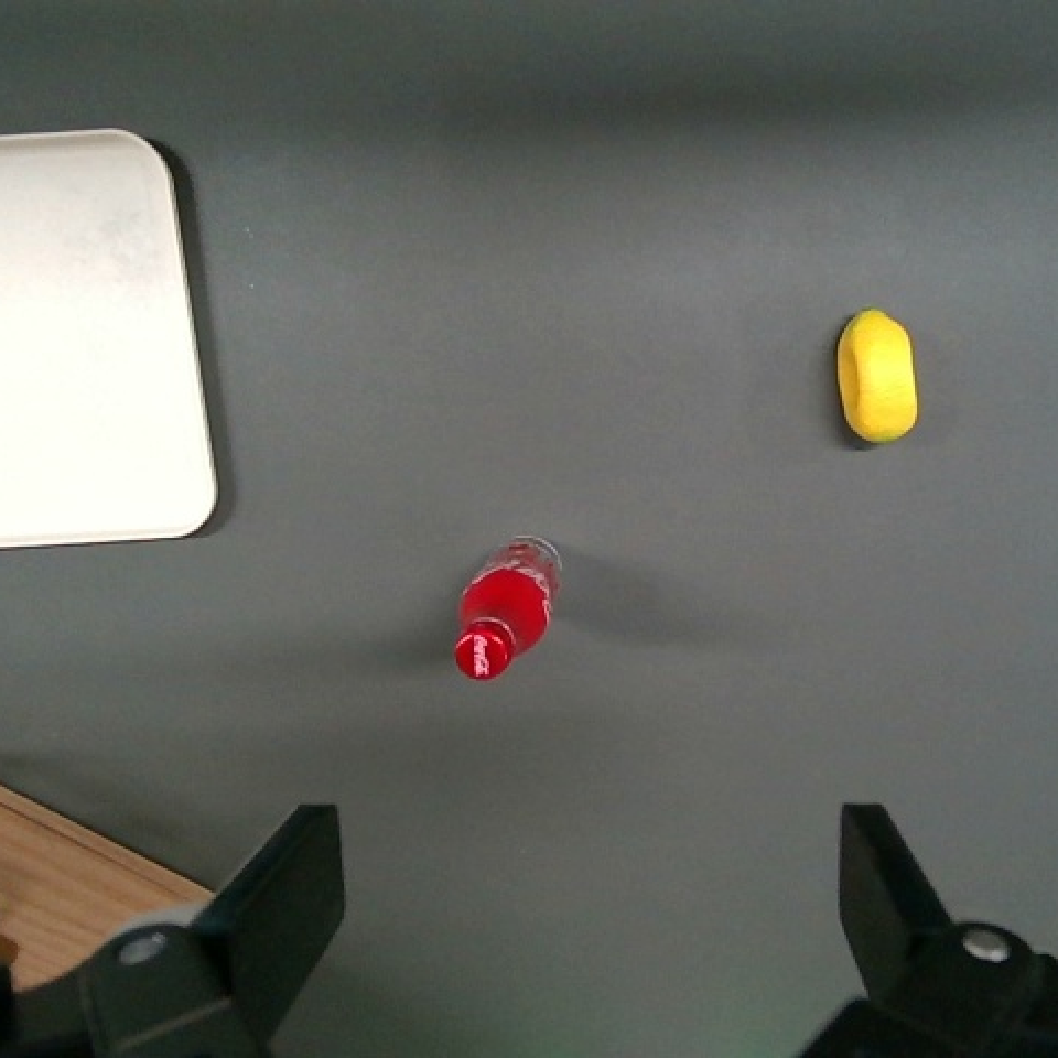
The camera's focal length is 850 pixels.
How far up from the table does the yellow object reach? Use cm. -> around 4.9 cm
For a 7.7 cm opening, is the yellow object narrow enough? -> yes
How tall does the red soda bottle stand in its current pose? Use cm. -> around 19.0 cm
